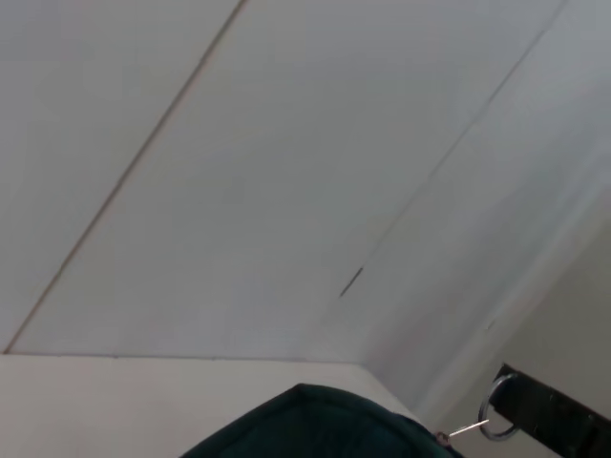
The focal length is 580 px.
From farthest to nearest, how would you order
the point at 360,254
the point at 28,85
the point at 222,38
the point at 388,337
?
the point at 388,337
the point at 360,254
the point at 222,38
the point at 28,85

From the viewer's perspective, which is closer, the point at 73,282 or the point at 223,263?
the point at 73,282

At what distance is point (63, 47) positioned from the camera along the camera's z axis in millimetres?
297

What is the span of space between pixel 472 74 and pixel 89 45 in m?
0.395

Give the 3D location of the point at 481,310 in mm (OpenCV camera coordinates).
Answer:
(370, 161, 1189)

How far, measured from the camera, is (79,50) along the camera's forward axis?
30.4 cm

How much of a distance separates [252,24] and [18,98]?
0.478 feet

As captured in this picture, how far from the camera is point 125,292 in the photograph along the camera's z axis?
17.35 inches

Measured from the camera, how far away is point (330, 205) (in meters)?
0.555

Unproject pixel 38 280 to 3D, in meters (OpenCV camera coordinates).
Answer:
(-0.168, 0.031, 0.377)

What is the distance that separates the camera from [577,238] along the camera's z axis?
54.76 inches

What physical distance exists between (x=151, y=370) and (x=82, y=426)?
0.388ft

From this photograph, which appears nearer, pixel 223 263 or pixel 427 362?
pixel 223 263

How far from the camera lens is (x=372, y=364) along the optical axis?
93.0 cm

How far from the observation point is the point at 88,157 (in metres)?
0.346

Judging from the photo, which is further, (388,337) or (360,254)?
(388,337)

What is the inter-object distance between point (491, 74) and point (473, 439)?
4.293 ft

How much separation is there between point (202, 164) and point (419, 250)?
0.428 m

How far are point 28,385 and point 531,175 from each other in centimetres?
74.1

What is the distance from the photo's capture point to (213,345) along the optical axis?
575 millimetres

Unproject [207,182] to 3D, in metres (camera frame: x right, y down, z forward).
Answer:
(-0.067, -0.036, 0.425)

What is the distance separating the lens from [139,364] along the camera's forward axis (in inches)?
19.75

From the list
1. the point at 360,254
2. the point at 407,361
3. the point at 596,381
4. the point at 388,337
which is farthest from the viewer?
the point at 596,381
